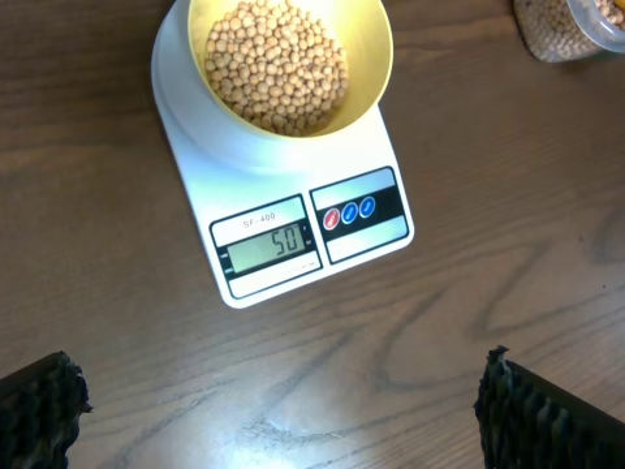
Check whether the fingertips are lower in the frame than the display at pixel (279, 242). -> Yep.
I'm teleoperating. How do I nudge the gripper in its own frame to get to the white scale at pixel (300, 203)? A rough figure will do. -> You'd move 0.01 m right, 0.04 m down and 0.20 m forward.
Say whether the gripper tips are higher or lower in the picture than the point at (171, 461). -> In the picture, the gripper tips appear higher than the point at (171, 461).
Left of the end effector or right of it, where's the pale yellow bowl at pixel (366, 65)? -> Going by the photo, right.
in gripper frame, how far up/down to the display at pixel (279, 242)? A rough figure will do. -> The gripper's vertical error to the display at pixel (279, 242), expressed in its own frame, is 0.06 m down.
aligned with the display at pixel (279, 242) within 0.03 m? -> Nope
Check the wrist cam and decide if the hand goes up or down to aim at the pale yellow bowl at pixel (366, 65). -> It's up.
